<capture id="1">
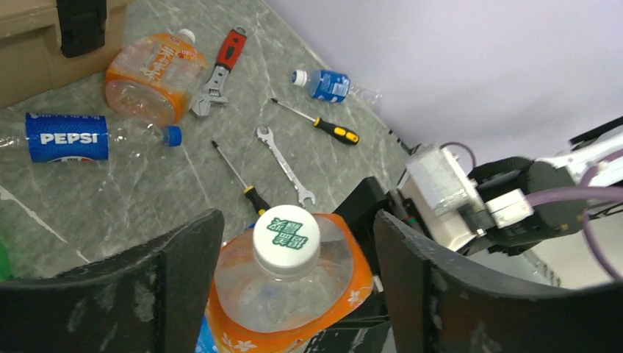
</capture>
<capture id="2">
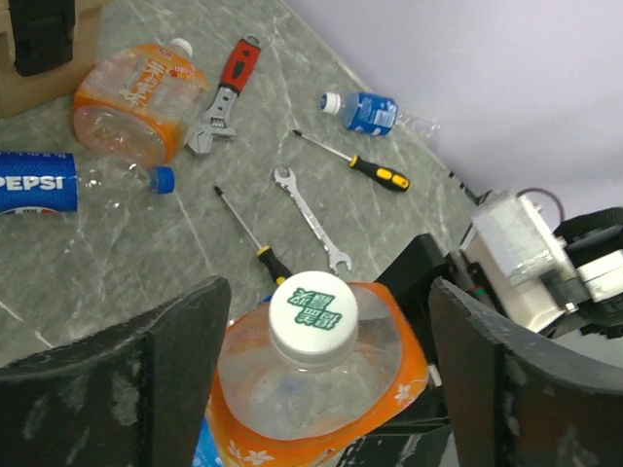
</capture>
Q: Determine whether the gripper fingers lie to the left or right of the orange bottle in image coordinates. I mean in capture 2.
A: Right.
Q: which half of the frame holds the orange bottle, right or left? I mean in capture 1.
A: Left.
